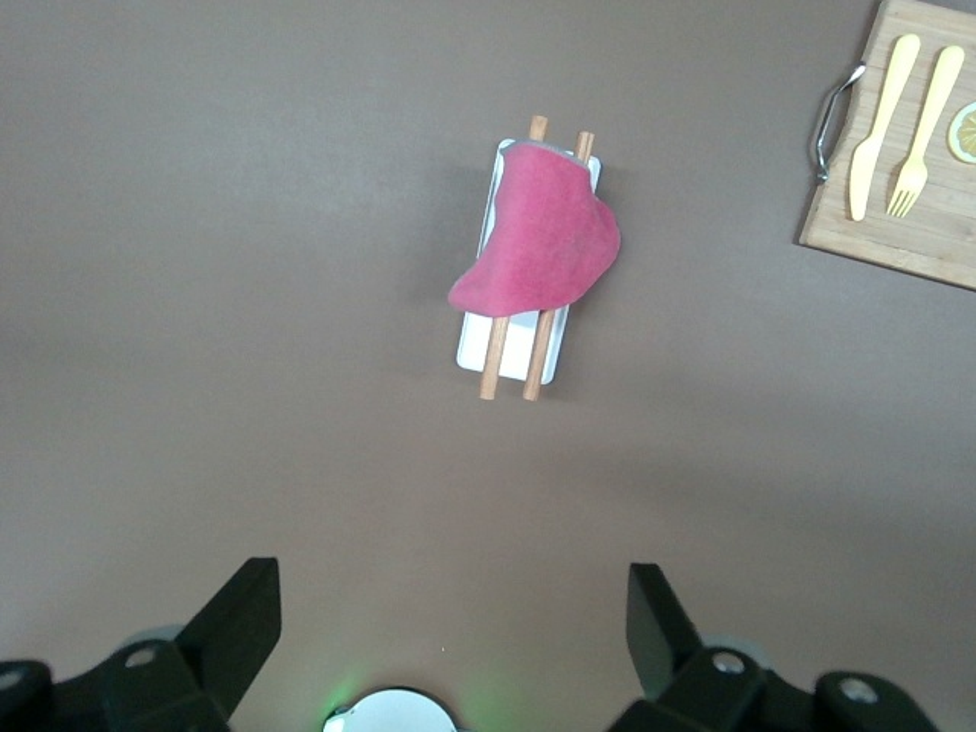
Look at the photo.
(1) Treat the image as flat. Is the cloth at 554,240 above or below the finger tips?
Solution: above
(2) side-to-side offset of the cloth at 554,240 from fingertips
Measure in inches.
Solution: right: 2.4 inches
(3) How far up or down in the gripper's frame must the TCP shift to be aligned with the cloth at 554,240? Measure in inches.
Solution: up: 5.7 inches
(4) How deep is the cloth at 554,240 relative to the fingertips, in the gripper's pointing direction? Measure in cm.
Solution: about 35.5 centimeters
